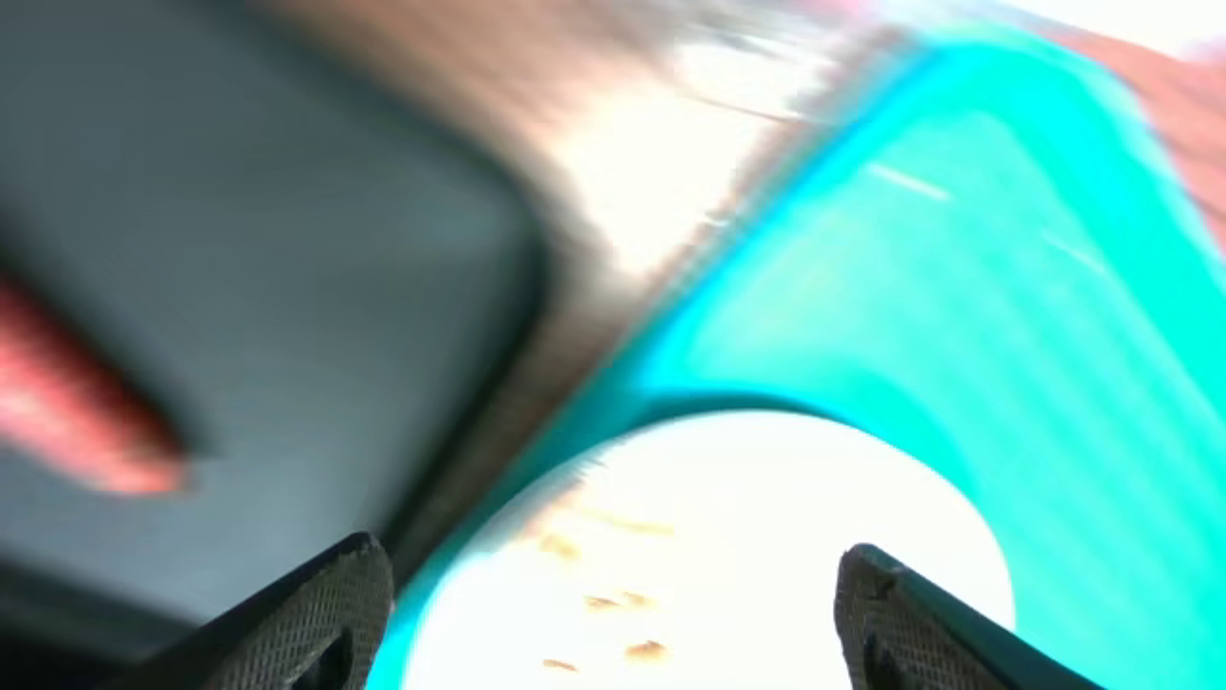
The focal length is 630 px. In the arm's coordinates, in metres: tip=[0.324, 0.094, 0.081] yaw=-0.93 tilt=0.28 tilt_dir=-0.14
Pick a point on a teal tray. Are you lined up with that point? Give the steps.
Teal tray: pixel (960, 299)
Going straight down, the gripper lands at: (551, 387)
Gap right in the image ≈ 0.127 m
Gap up in the image ≈ 0.023 m
Image right, in the arm's axes = (cos(yaw), sin(yaw)) = (cos(-0.93), sin(-0.93)) = (0.598, -0.802)
Image up, in the arm's axes = (-sin(yaw), cos(yaw)) = (0.802, 0.598)
Move = gap right * image right + gap up * image up = 0.127 * (0.598, -0.802) + 0.023 * (0.802, 0.598) = (0.094, -0.088) m
New position = tip + move = (0.324, 0.094) + (0.094, -0.088) = (0.418, 0.006) m
Length of the move = sqrt(0.094^2 + (-0.088)^2) = 0.129 m
Lined up (within 0.02 m)? 0.129 >= 0.02, so no
